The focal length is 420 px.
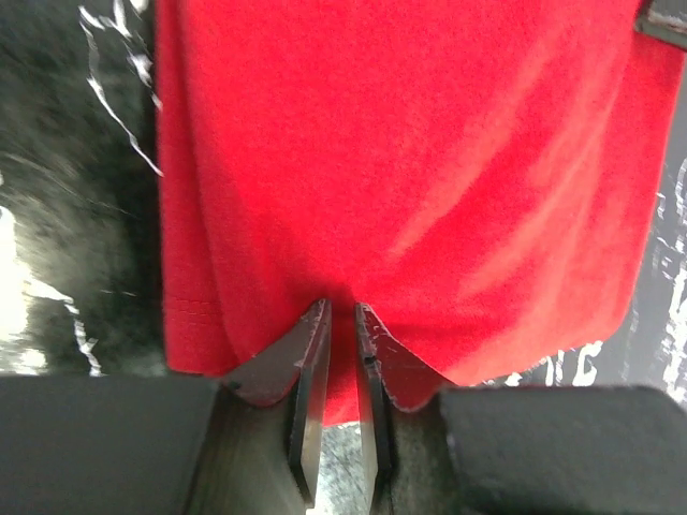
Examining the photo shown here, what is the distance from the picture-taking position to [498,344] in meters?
0.20

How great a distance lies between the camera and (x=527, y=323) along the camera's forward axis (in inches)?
8.13

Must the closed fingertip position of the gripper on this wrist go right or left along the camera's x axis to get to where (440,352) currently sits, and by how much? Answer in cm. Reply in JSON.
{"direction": "right", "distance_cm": 4.3}

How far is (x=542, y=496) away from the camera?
1.17 inches

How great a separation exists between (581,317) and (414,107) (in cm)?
16.5

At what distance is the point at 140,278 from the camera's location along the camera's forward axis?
132 millimetres

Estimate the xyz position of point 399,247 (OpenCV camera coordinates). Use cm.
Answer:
(2.1, -0.5, 16.2)

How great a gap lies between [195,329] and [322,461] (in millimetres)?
98

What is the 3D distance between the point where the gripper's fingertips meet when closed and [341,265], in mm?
18

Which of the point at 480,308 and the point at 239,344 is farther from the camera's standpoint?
the point at 480,308

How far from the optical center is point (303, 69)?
0.13m

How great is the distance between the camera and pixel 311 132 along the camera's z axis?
13.9 cm

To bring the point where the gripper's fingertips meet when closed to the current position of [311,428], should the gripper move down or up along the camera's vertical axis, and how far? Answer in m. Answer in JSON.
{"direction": "down", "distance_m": 0.021}

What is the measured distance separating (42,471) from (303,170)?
119mm

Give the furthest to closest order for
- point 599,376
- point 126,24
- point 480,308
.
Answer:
point 599,376 > point 480,308 > point 126,24

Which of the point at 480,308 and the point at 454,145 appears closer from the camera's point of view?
the point at 454,145

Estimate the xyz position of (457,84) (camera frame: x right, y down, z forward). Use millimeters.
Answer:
(43, -68, 159)

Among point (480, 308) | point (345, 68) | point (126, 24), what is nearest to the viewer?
point (126, 24)

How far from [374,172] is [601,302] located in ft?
0.58

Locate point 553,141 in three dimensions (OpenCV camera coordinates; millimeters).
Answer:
(93, -54, 186)

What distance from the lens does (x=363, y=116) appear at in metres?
0.14

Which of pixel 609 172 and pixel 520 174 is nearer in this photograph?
pixel 520 174

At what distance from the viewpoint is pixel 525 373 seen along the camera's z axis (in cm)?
25.6

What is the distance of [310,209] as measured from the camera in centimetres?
14.3

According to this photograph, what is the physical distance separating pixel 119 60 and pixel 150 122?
0.02m

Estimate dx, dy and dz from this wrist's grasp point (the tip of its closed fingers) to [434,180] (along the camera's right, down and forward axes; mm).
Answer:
(37, -51, 14)

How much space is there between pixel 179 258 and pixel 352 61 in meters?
0.09
